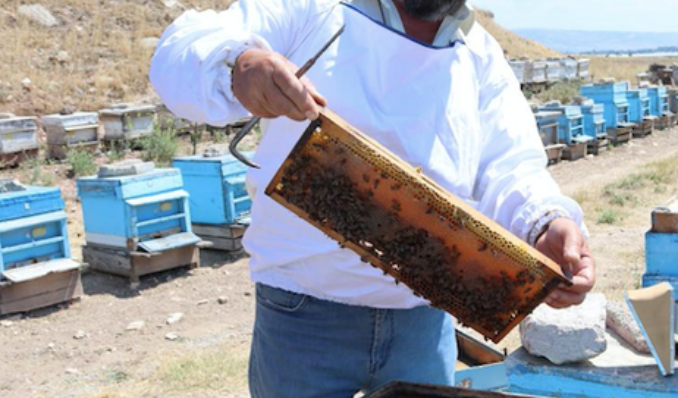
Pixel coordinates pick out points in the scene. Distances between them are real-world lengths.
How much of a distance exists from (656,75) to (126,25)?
15.4m

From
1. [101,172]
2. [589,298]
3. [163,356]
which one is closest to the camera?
[589,298]

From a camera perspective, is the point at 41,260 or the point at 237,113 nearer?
the point at 237,113

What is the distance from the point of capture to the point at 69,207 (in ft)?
34.0

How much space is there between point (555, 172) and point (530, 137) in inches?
439

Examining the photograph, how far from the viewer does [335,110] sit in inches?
82.0

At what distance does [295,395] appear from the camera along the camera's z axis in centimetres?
213

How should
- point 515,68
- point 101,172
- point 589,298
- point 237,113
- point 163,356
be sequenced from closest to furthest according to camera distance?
point 237,113, point 589,298, point 163,356, point 101,172, point 515,68

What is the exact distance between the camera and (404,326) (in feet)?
7.13

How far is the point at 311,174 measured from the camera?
1890 millimetres

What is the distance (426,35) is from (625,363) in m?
1.50

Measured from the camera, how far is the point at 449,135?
2.14 metres

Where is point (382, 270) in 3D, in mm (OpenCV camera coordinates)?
(101, 166, 2072)

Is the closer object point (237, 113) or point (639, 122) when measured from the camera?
point (237, 113)

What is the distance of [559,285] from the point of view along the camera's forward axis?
1.94 metres

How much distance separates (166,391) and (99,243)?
261 centimetres

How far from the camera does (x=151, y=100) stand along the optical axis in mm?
18043

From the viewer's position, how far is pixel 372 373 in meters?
2.15

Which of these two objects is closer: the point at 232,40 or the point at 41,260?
the point at 232,40

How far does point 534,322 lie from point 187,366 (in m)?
3.55

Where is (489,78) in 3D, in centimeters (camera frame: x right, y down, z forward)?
(39, -31, 231)

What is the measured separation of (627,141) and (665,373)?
14.0 m

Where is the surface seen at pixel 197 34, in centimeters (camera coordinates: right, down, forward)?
(-30, -35, 195)
